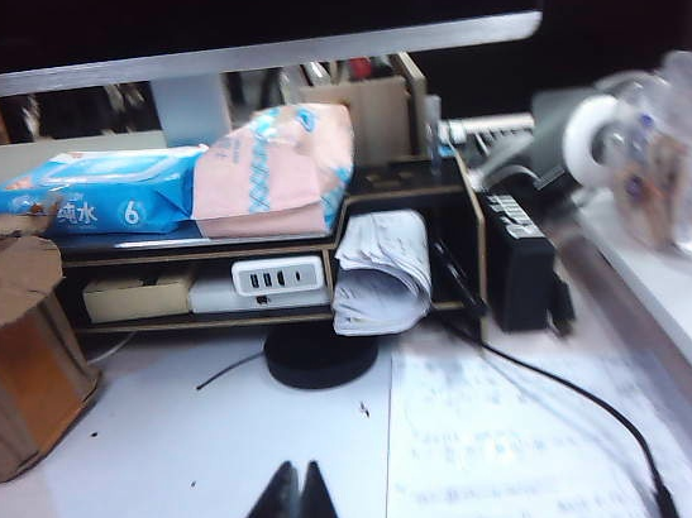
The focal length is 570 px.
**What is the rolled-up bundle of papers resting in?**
The rolled-up papers are in a compartment of the desk shelf.

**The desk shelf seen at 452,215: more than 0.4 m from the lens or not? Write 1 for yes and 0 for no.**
1

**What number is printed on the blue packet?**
The number 6 is printed on the blue packet.

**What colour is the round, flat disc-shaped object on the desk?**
Black

